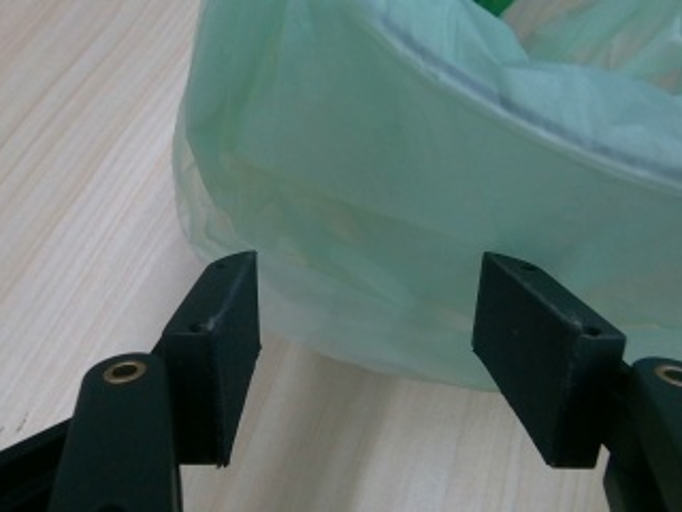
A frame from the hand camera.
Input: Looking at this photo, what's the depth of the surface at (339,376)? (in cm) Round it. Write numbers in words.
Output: twenty-one centimetres
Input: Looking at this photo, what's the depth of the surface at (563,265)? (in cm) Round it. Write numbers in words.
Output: ten centimetres
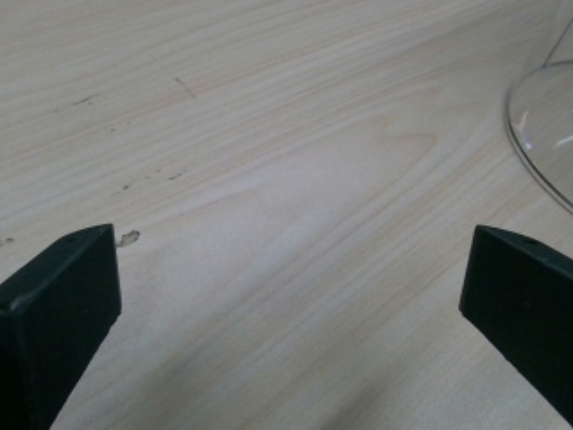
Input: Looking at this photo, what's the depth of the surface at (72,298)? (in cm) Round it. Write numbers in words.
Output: seven centimetres
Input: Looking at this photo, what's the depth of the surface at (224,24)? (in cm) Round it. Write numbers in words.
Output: twenty-three centimetres
